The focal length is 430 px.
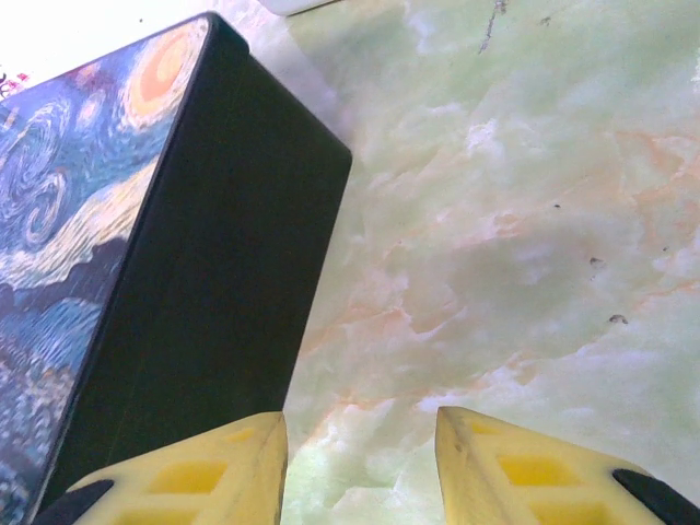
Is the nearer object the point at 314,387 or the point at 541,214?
the point at 541,214

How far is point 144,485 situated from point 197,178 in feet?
0.316

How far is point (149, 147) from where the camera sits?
0.439 feet

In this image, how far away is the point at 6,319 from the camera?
0.151 m

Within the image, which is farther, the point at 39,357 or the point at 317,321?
the point at 317,321

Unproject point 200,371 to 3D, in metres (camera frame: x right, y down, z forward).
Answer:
(-0.052, 0.037, 0.143)

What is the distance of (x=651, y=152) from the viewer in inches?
5.21

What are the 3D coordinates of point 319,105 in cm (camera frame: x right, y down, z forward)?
(-1.8, -8.5, 22.9)

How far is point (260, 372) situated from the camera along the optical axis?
0.167 meters

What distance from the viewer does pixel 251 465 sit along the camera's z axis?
6.8cm

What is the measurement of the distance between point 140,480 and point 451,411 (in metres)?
0.057

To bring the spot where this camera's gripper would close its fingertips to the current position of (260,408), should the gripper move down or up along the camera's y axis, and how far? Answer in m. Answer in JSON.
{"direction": "down", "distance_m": 0.022}

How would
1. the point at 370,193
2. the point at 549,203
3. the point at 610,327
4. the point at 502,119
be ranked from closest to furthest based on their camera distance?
the point at 610,327 → the point at 549,203 → the point at 502,119 → the point at 370,193

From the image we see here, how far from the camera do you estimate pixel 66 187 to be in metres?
0.160

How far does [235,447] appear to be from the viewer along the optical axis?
0.242 ft

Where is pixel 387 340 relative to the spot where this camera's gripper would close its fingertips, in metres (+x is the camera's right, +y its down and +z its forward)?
(0.011, -0.007, 0.069)

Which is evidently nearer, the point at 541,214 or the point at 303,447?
the point at 541,214

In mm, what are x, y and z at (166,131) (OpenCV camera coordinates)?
(-58, -41, 131)

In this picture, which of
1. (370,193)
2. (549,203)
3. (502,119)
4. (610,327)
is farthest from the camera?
(370,193)

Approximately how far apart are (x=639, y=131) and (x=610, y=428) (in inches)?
3.65

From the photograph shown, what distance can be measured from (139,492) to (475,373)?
0.107m

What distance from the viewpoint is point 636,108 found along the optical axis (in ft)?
0.456

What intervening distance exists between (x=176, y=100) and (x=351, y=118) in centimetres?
9.8

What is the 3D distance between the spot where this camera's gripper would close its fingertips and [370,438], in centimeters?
6.7

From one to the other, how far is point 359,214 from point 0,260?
0.490 ft

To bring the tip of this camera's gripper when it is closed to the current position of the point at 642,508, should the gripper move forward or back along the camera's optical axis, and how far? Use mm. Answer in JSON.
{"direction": "back", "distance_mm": 38}

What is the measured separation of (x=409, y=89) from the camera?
0.197 metres
